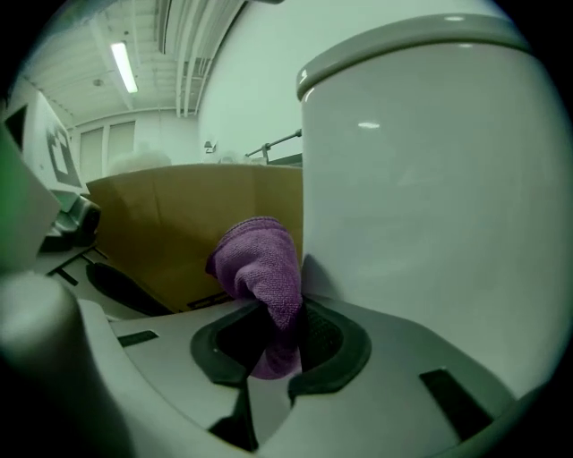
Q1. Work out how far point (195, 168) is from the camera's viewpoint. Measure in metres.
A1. 0.142 m.

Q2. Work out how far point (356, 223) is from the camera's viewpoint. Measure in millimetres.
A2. 96 mm.

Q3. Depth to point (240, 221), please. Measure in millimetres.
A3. 199 mm.

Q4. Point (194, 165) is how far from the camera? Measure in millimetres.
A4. 141 mm.

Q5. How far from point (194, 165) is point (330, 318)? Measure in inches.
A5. 7.9 in.

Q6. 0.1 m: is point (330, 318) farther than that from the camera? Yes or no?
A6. No.

